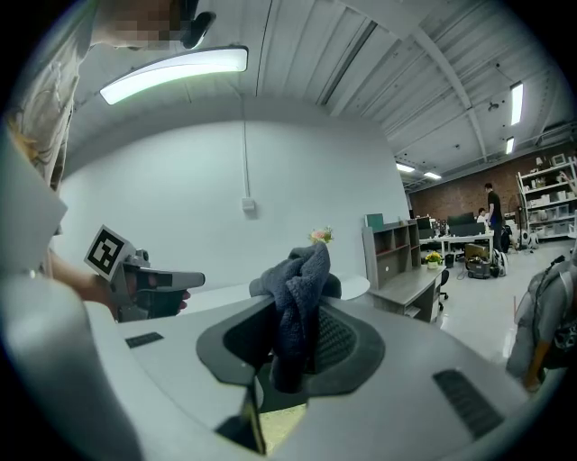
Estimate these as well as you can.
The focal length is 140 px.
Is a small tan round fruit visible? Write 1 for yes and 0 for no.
0
